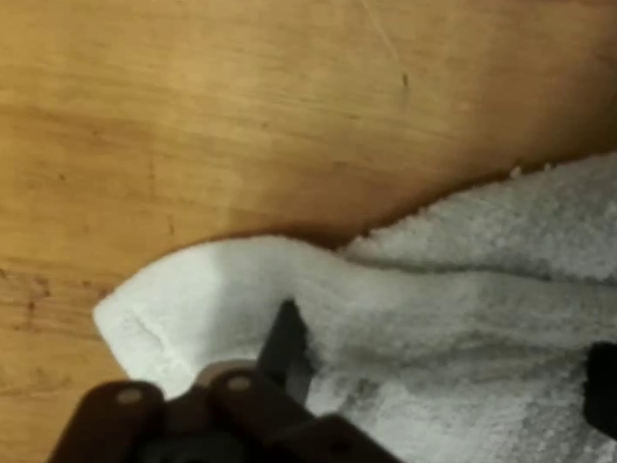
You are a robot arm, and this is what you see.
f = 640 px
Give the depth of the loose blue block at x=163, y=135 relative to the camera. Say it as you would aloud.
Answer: not in frame
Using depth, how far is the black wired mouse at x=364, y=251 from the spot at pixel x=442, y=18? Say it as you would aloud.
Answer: no black wired mouse in this image
